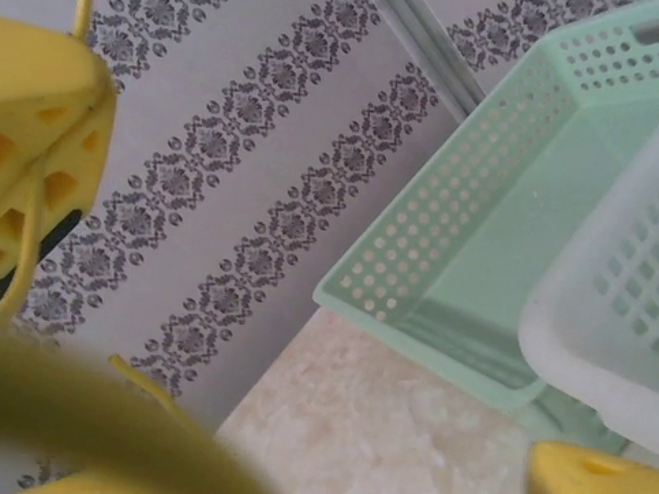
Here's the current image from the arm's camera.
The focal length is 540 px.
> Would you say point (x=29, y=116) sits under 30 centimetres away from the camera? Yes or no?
Yes
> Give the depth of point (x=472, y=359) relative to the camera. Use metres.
About 0.373 metres
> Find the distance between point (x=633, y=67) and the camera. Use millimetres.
About 440 millimetres
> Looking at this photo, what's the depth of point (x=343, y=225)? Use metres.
About 0.689 metres
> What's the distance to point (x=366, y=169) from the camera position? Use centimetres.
About 70.0 centimetres
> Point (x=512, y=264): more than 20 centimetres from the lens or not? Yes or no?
Yes
